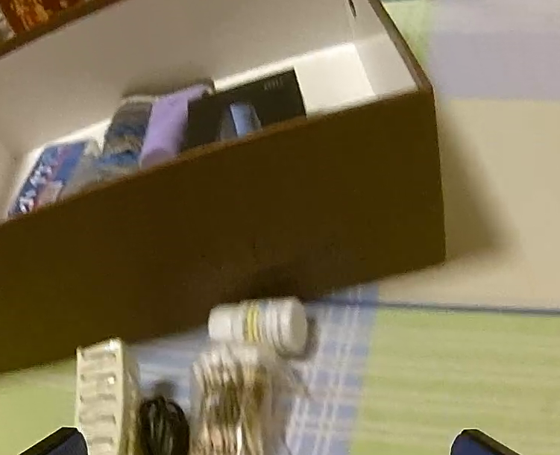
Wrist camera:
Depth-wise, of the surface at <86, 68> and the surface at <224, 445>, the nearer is the surface at <224, 445>.
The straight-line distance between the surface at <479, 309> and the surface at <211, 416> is six inches.
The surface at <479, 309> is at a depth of eleven inches.
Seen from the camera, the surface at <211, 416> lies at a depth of ten inches.
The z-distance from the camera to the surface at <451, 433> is nine inches.
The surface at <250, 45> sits eighteen inches from the camera.
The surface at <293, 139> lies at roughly nine inches from the camera.
